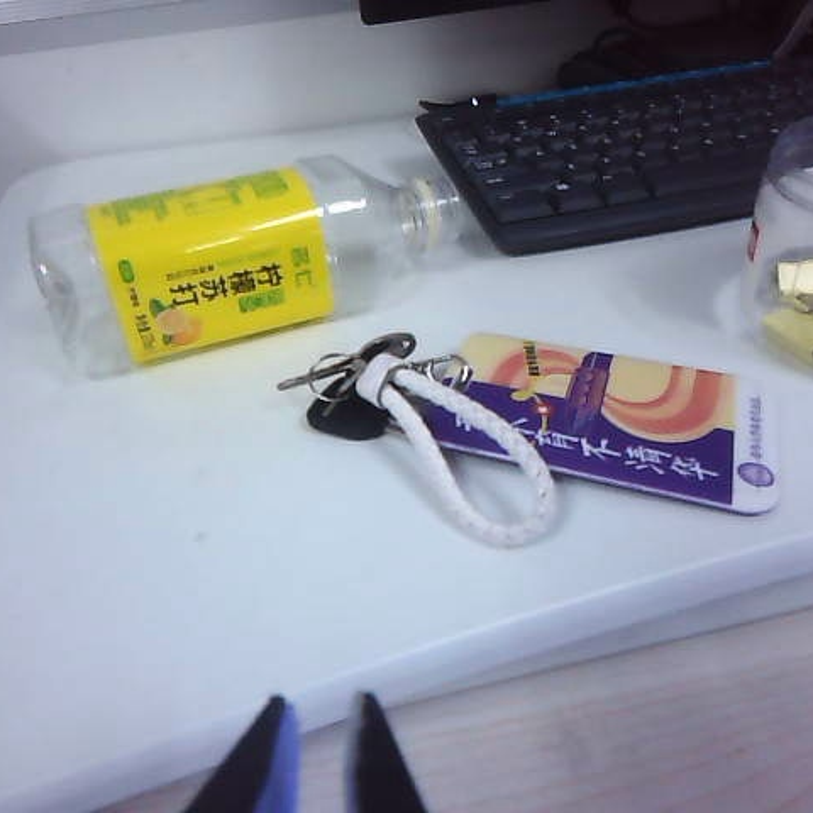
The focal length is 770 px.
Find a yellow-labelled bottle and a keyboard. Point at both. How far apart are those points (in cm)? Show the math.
Yellow-labelled bottle: pixel (163, 275), depth ≈ 29.1 cm
Keyboard: pixel (656, 153), depth ≈ 39.8 cm
Gap in the image plane ≈ 23.6 cm
Depth gap = 39.8 − 29.1 = 10.7 cm
Total distance = √(gap in the image plane² + depth gap²) = √(23.6² + 10.7²) = 25.9 cm
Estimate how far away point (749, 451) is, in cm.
24.5
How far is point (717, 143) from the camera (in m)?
0.403
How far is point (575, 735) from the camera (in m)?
0.237
